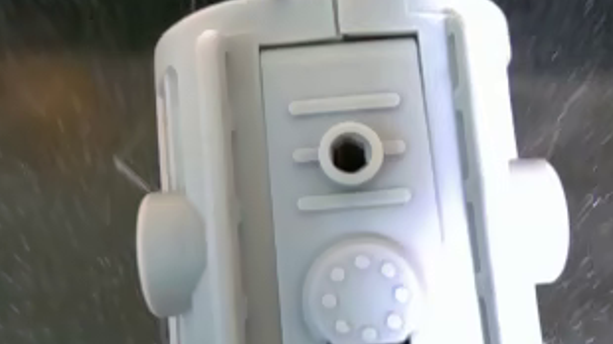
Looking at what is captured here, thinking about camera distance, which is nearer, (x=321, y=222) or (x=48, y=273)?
(x=321, y=222)

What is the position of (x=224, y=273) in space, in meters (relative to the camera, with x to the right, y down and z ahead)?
(-0.010, 0.012, 0.077)

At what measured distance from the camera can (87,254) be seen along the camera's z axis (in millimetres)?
194

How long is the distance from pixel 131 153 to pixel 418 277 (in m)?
0.144

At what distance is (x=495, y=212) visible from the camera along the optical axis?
7.8 centimetres

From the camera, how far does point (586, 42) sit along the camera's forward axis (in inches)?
8.37

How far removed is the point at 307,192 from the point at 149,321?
0.126 metres

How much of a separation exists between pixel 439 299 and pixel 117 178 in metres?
0.146

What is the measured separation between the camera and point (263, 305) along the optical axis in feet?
0.253

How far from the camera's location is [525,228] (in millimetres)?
79

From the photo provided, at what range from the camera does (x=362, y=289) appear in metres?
0.074

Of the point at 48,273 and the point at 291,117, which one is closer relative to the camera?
the point at 291,117

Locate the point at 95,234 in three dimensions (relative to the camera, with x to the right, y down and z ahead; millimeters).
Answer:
(-64, 19, 196)

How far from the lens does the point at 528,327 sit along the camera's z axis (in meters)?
0.076

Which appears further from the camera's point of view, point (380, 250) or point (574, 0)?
point (574, 0)

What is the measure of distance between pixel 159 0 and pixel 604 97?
149mm

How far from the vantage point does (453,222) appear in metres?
0.079

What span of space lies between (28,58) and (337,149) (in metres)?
0.163

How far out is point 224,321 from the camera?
0.076m

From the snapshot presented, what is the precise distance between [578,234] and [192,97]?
0.497 feet

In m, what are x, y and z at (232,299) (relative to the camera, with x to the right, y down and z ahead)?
(-0.009, 0.015, 0.076)
